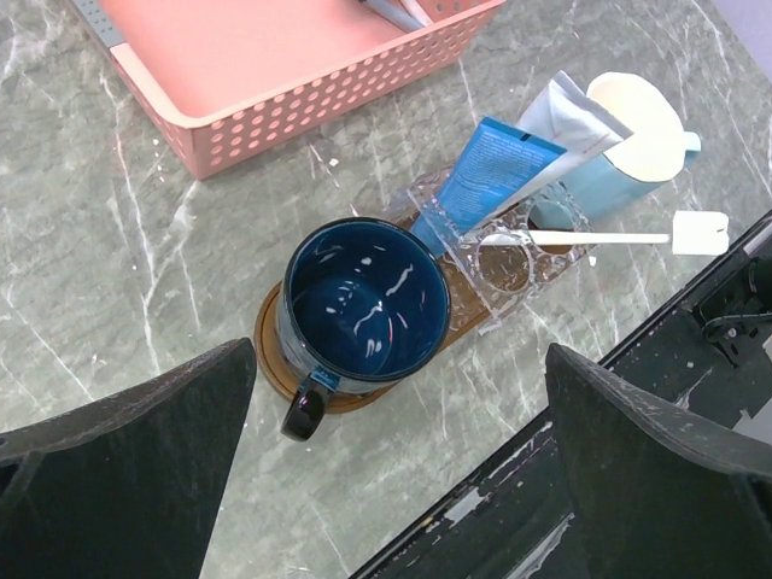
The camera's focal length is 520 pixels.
1. Looking from the gripper camera, is the glossy dark blue mug at (362,316) or the tray at (241,69) the one closer to the fingertips?
The glossy dark blue mug.
2. To get to the pale blue mug at (603,189) in this view, which way must the tray at (241,69) slide, left or right?
Right.
3. In the image, is the glossy dark blue mug at (362,316) down or up with respect to the pale blue mug at (603,189)?
Down.
